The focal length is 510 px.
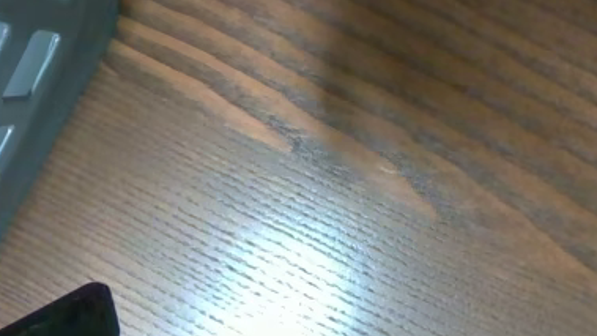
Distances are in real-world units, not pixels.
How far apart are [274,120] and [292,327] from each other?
8.2 centimetres

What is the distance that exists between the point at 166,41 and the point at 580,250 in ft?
0.58

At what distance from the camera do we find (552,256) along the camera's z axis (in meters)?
0.18

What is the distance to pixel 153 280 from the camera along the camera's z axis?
22.0 centimetres

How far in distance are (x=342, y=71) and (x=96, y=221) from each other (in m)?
0.12

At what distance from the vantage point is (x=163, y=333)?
22.1 centimetres

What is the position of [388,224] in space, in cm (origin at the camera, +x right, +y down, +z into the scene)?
(3.5, 2.2, 19.5)

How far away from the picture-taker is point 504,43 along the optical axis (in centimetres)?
17.8

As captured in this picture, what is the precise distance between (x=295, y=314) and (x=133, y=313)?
0.224ft

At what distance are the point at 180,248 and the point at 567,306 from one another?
152mm

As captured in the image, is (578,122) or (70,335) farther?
(578,122)

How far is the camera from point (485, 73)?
0.592 ft

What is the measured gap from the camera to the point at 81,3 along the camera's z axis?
0.17 meters

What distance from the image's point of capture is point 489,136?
0.600 ft

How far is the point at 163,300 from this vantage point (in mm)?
220

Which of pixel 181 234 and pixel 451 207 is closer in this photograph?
pixel 451 207

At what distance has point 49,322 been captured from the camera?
0.08m

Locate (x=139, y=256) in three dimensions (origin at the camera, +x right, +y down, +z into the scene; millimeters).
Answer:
(-64, 35, 220)

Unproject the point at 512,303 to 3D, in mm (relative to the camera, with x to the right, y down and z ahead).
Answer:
(81, 51, 188)

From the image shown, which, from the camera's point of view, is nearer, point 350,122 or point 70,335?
point 70,335

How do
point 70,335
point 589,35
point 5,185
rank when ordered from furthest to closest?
1. point 5,185
2. point 589,35
3. point 70,335

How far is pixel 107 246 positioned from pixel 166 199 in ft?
0.11

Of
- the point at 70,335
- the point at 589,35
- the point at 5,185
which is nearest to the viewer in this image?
the point at 70,335
